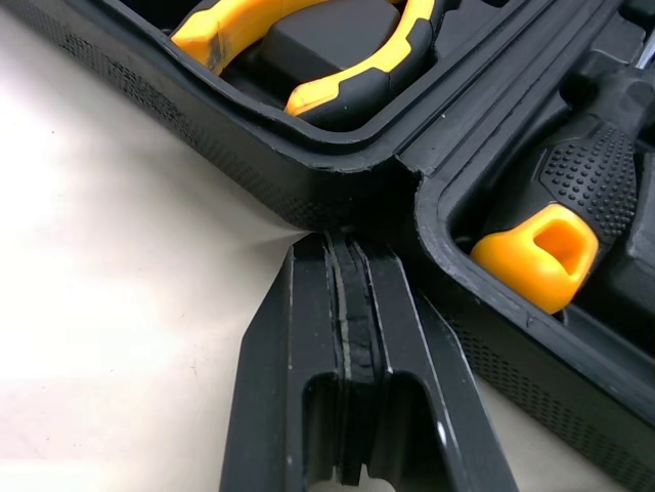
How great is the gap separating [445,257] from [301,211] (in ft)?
0.094

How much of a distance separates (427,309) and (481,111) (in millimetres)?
43

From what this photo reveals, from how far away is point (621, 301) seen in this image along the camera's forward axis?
0.273ft

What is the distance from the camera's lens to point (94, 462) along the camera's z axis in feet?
0.235

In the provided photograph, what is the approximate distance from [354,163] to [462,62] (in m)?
0.040

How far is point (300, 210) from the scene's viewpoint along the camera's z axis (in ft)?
0.252

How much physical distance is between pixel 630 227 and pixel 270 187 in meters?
0.075

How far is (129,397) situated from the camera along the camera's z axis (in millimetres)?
77

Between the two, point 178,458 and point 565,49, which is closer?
point 178,458

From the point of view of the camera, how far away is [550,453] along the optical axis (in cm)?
8.2

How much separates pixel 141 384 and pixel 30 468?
0.021 metres

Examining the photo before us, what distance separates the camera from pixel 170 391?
7.9cm

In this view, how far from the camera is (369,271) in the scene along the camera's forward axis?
66 mm

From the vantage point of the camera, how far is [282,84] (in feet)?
0.336

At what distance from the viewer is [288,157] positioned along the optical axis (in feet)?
0.216

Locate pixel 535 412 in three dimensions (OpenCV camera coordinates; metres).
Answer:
(0.040, 0.032, 0.076)

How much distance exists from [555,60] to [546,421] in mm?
83

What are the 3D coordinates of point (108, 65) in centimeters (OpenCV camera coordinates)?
(-5.0, -4.1, 9.0)

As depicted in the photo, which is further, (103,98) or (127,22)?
(103,98)

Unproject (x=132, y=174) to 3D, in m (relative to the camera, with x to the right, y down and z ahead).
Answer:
(-0.048, -0.017, 0.098)
